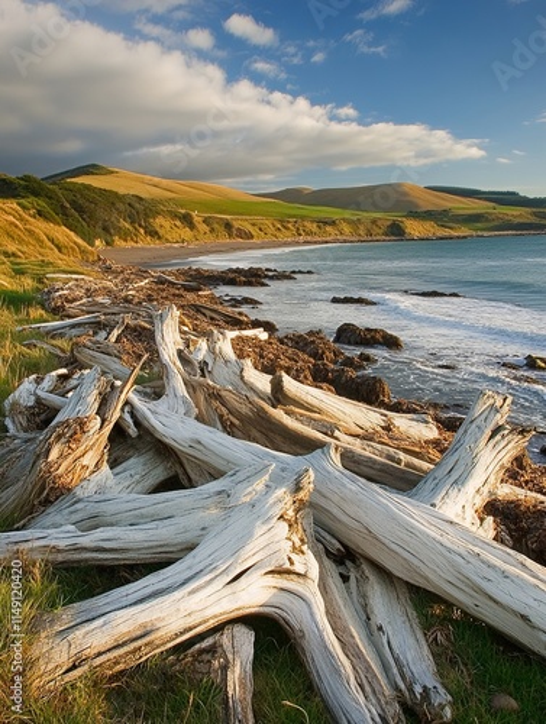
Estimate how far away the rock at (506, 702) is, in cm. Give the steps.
Opposite edges: (490, 702), (518, 704)
Real size ~ 12.0 cm
Apparent size = sqrt((518 - 490)**2 + (704 - 702)**2) = 28 px
Focal length ~ 570 px
Depth = focal length * real size / apparent size = 570 * 12.0 / 28 = 244.3 cm
